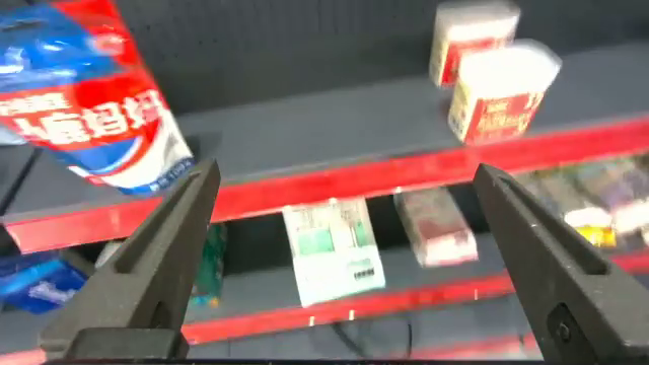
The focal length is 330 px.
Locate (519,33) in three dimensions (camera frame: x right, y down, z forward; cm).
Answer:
(28.6, -22.5, 48.7)

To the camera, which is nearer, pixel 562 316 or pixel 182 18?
pixel 562 316

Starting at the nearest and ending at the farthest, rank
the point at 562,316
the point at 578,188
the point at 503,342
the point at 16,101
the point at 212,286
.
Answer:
the point at 562,316
the point at 16,101
the point at 212,286
the point at 578,188
the point at 503,342

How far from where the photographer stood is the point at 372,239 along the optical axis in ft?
2.220

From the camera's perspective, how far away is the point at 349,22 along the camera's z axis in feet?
1.797

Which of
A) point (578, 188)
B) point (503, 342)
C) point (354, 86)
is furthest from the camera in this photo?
point (503, 342)

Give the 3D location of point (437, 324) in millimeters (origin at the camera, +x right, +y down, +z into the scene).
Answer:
(325, 396, 958)

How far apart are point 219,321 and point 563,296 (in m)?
0.672

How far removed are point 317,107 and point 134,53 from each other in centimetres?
22.1

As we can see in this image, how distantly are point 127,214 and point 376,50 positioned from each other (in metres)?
0.409

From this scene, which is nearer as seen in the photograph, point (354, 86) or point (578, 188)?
point (354, 86)

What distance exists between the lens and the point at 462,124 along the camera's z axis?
1.177 ft

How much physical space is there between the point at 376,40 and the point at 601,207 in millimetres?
651

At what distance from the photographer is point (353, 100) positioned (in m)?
0.438

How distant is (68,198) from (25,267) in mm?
355

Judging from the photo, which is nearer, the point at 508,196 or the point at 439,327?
the point at 508,196

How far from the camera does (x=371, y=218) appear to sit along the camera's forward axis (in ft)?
2.593

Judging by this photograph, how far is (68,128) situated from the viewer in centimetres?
29.8

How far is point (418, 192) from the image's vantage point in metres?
0.780

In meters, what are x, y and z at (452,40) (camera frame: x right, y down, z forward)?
(0.150, -0.172, 0.390)

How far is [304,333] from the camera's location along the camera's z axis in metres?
0.965

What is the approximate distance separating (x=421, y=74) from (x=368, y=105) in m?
0.099

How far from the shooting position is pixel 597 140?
0.374m
